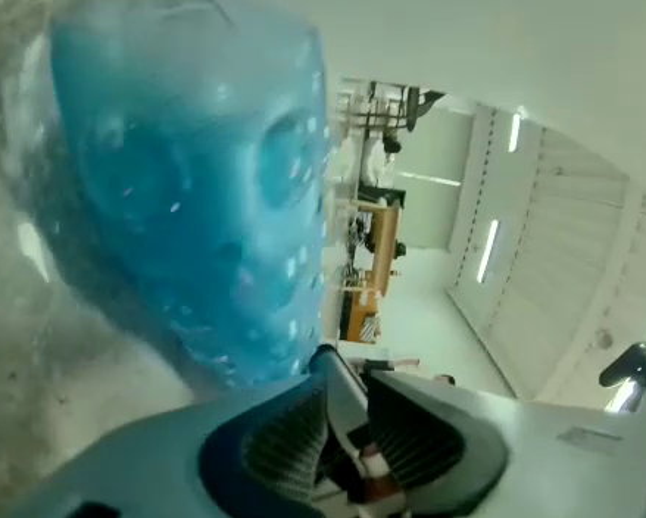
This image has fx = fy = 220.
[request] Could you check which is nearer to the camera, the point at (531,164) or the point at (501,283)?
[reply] point at (531,164)
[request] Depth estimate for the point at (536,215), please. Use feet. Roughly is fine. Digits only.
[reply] 8
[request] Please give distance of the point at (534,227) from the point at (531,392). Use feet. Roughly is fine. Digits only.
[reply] 8
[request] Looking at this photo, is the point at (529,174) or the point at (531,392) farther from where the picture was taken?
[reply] point at (529,174)
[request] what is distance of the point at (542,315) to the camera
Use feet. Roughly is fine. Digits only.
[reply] 7
